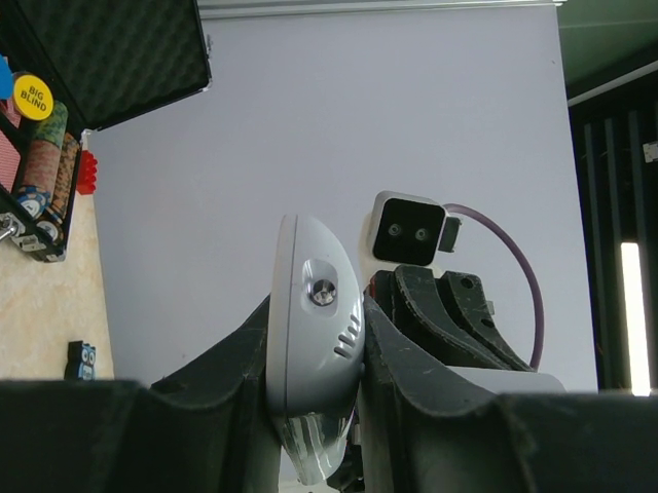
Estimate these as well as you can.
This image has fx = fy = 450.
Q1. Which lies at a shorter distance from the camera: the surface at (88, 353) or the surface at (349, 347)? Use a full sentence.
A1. Looking at the surface at (88, 353) and the surface at (349, 347), the camera sits closer to the surface at (349, 347).

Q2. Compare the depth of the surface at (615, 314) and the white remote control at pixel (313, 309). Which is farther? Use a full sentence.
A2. Out of the surface at (615, 314) and the white remote control at pixel (313, 309), the one further from the camera is the surface at (615, 314).

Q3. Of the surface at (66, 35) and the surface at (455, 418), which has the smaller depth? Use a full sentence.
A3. Depth-wise, of the surface at (66, 35) and the surface at (455, 418), the nearer is the surface at (455, 418).

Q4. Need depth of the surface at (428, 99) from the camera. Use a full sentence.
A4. The surface at (428, 99) appears at a camera distance of 0.872 m.

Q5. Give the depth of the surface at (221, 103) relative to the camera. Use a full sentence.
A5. Measured from the camera, the surface at (221, 103) is 0.818 m away.

